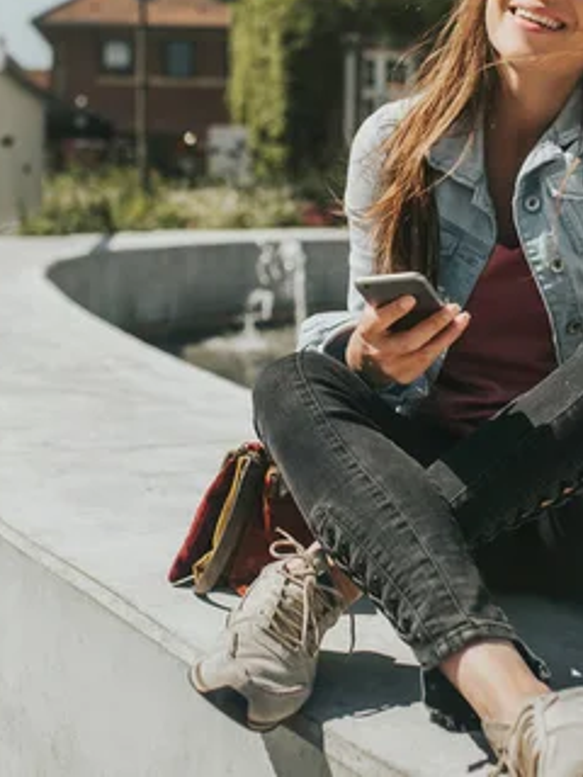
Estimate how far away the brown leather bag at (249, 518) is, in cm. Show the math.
Opposite edges: (168, 580), (288, 490)
Physical size: about 25.5 cm
Size in pixels = sqrt((288 - 168)^2 + (580 - 490)^2) = 150 px
Focal length: about 1650 px
Distance = focal length * physical size / size in pixels = 1650 * 25.5 / 150 = 280.5 cm
